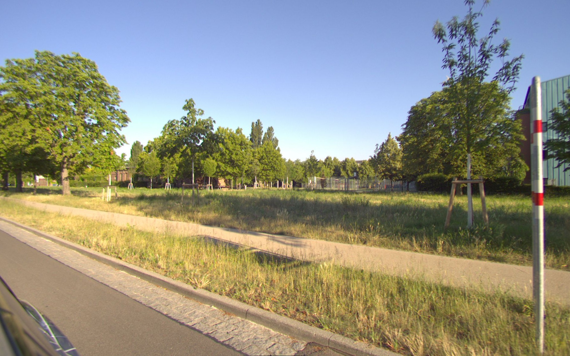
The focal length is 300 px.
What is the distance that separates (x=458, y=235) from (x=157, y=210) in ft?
42.0

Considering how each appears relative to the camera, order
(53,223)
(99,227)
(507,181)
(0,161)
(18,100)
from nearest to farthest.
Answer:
1. (99,227)
2. (53,223)
3. (18,100)
4. (507,181)
5. (0,161)

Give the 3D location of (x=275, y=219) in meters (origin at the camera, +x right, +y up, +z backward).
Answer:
(-0.20, -1.48, -10.74)

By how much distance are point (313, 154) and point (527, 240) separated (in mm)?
33724

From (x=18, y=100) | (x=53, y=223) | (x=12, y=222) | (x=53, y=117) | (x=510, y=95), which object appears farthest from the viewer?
(x=53, y=117)

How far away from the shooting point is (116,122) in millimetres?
28510

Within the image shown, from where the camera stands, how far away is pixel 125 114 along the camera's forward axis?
1077 inches

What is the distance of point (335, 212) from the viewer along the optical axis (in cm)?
1270

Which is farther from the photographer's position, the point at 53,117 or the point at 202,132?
the point at 53,117

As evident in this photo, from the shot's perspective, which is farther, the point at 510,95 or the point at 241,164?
the point at 241,164

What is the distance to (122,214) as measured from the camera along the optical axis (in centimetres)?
1388

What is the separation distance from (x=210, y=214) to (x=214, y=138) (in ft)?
14.8

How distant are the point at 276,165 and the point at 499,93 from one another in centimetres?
4930

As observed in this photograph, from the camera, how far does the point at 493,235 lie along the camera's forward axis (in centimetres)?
629

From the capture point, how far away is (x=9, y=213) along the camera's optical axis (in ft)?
49.7

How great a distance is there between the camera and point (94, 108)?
81.9 ft

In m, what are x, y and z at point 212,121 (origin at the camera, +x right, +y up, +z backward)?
(-3.27, 2.57, -14.17)

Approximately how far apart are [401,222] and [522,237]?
3.18 meters

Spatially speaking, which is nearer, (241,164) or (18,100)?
(18,100)

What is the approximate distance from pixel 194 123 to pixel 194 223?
5.82m

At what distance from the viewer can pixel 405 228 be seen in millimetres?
7847

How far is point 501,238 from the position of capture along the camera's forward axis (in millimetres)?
5897

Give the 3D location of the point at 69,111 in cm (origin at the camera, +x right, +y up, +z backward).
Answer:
(-1666, 506, -2334)
